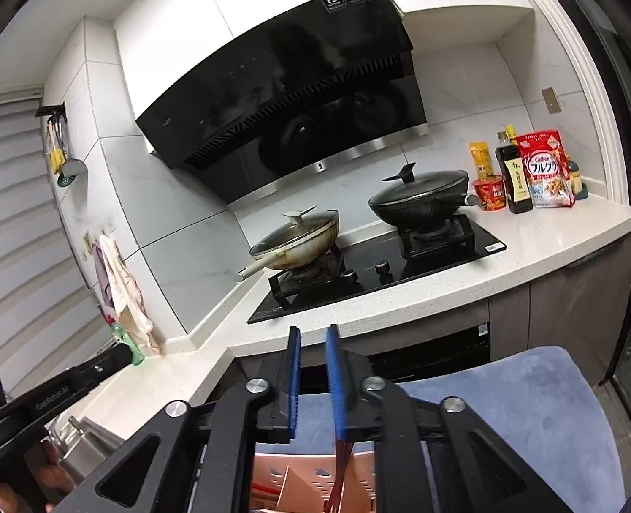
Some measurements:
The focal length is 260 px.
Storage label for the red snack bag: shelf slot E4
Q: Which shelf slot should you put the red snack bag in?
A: The red snack bag should go in shelf slot E4.
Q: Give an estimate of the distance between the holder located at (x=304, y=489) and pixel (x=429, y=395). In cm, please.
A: Around 24.5 cm
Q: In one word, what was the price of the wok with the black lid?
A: Unknown
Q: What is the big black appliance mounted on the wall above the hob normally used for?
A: It draws away smoke, steam and cooking smells.
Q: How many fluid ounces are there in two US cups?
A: 16 fluid ounces
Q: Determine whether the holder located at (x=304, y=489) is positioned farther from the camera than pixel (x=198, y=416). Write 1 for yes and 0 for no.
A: 1
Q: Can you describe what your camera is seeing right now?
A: A kitchen corner with two lidded pans on a black gas hob under a black range hood, some bottles and packets on the pale counter, and black gripper jaws with blue pads above a pink basket in the foreground.
